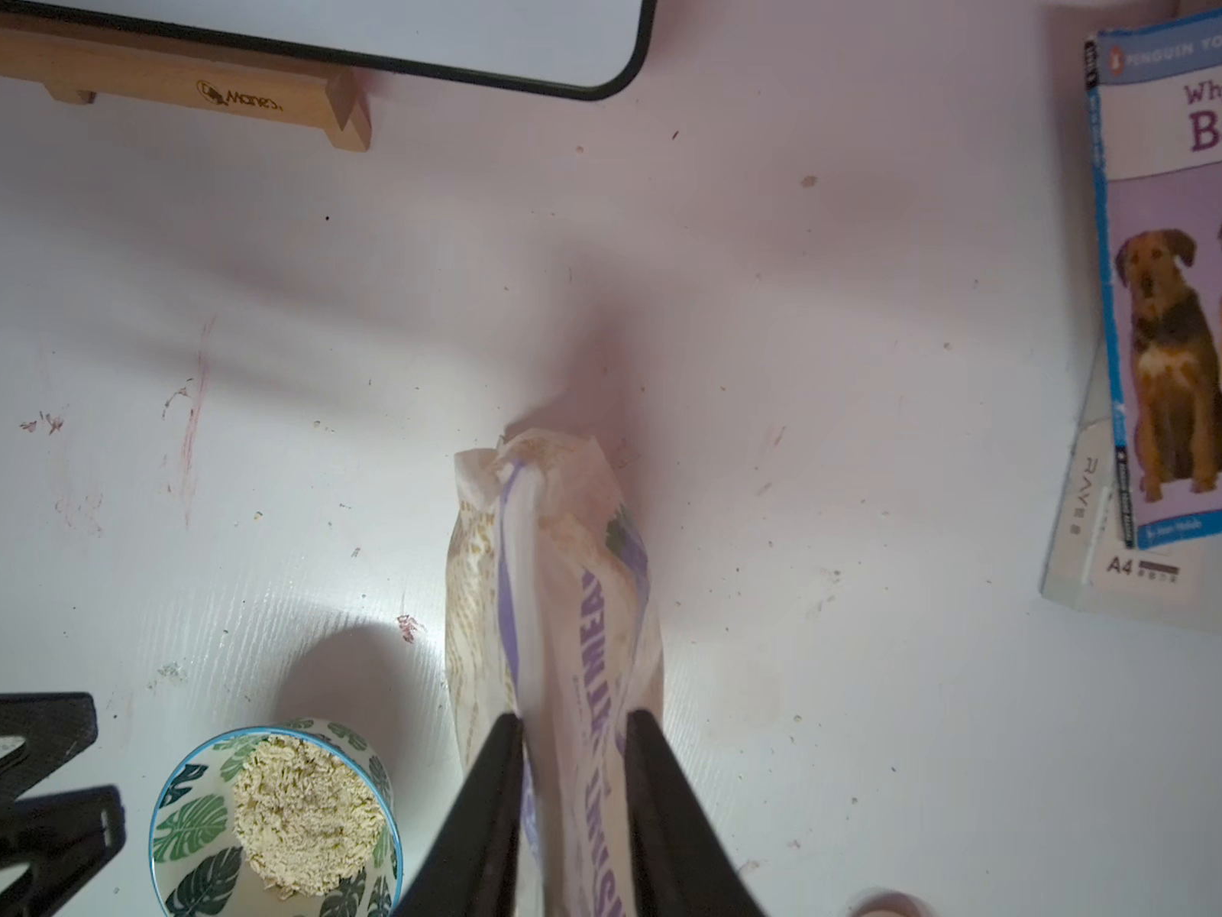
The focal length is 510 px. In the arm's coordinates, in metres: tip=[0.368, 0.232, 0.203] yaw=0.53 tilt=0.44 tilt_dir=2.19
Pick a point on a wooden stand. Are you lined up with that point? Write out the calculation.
Wooden stand: pixel (85, 62)
Spot straight below the gripper: (571, 743)
Error right in the picture ≈ -0.221 m
Error up in the picture ≈ 0.206 m
Picture right, in the arm's axes = (cos(yaw), sin(yaw)) = (cos(0.53), sin(0.53)) = (0.863, 0.506)
Picture up, in the arm's axes = (-sin(yaw), cos(yaw)) = (-0.506, 0.863)
Move = error right × picture right + error up × picture up = -0.221 × (0.863, 0.506) + 0.206 × (-0.506, 0.863) = (-0.295, 0.066) m
Goal = tip + move = (0.368, 0.232) + (-0.295, 0.066) = (0.073, 0.298) m
Length of the move = √((-0.295)² + 0.066²) = 0.302 m
Lined up (within 0.02 m)? 0.302 ≥ 0.02, so no
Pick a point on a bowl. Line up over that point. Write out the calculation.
Bowl: pixel (207, 880)
Spot straight below the gripper: (571, 743)
Error right in the picture ≈ -0.191 m
Error up in the picture ≈ -0.159 m
Picture right, in the arm's axes = (cos(yaw), sin(yaw)) = (cos(0.53), sin(0.53)) = (0.863, 0.506)
Picture up, in the arm's axes = (-sin(yaw), cos(yaw)) = (-0.506, 0.863)
Move = error right × picture right + error up × picture up = -0.191 × (0.863, 0.506) + (-0.159) × (-0.506, 0.863) = (-0.084, -0.234) m
Goal = tip + move = (0.368, 0.232) + (-0.084, -0.234) = (0.284, -0.002) m
Length of the move = √((-0.084)² + (-0.234)²) = 0.249 m
Lined up already (within 0.02 m)? 0.249 ≥ 0.02, so no
